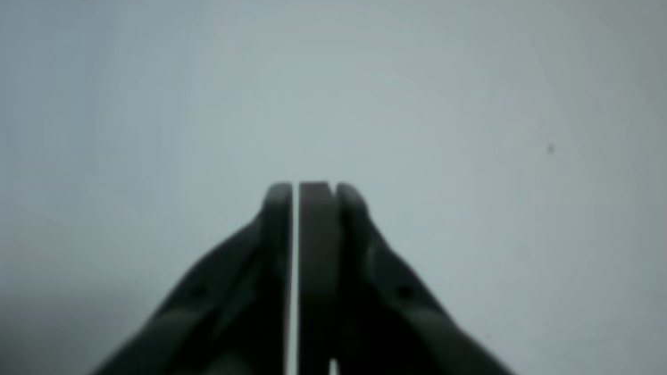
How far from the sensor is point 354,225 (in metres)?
0.097

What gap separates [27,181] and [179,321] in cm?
43.4

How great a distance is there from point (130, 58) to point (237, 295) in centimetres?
35.6

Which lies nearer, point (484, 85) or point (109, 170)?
point (484, 85)

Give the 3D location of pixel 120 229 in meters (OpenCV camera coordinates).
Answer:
(-0.168, 0.034, 0.373)

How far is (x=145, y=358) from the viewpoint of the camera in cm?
6.5

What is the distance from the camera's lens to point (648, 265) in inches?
9.09

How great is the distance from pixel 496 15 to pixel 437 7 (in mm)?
33

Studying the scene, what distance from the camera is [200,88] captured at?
0.355 m

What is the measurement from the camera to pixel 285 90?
0.325 meters

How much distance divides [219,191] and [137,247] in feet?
0.282

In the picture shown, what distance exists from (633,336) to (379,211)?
0.141m

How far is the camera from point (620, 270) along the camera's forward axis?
0.235 meters

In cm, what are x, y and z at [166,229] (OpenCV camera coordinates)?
(-12.4, 3.1, 35.3)

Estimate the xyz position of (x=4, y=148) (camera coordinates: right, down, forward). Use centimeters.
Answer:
(-30.9, -3.6, 44.5)

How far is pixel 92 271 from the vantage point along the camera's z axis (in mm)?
380

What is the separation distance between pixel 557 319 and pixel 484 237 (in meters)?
0.054

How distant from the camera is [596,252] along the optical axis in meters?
0.240

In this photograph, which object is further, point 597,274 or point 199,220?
point 199,220

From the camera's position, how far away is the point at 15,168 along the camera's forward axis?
17.10 inches
